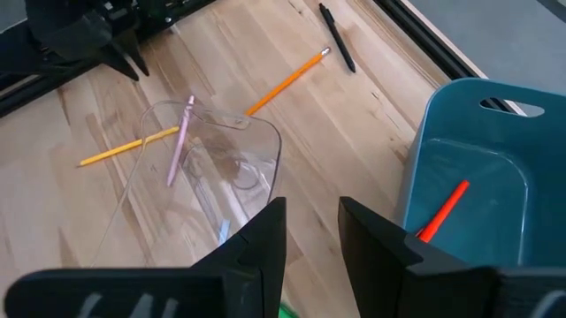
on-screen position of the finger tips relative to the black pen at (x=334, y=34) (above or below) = below
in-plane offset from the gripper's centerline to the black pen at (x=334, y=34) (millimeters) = right: 64 and up: 84
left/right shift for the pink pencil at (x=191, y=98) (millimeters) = left: 166
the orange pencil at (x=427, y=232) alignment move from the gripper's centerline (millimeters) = right: 166 and down: 159
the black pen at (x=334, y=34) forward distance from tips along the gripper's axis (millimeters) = 415
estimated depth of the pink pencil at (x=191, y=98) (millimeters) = 458
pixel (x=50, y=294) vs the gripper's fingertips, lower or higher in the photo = lower
